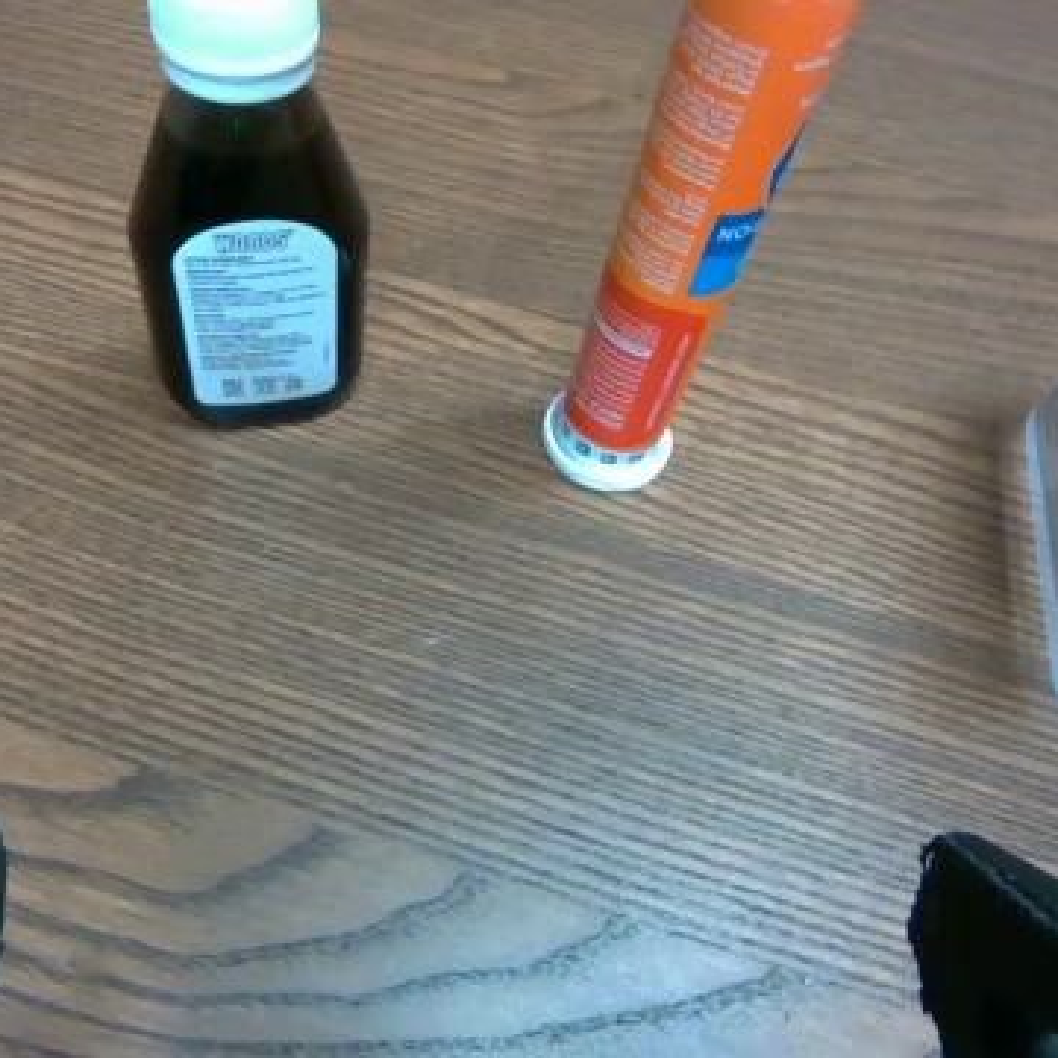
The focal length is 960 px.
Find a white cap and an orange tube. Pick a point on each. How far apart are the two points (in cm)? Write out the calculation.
White cap: at (239, 45), depth ≈ 16.7 cm
Orange tube: at (756, 45), depth ≈ 15.3 cm
Offset across the image ≈ 8.7 cm
Depth offset = 16.7 − 15.3 = 1.4 cm
Straight-line distance = √(offset across the image² + depth offset²) = √(8.7² + 1.4²) = 8.8 cm
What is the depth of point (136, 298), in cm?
26.8
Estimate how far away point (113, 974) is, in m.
0.174
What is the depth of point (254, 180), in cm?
18.6
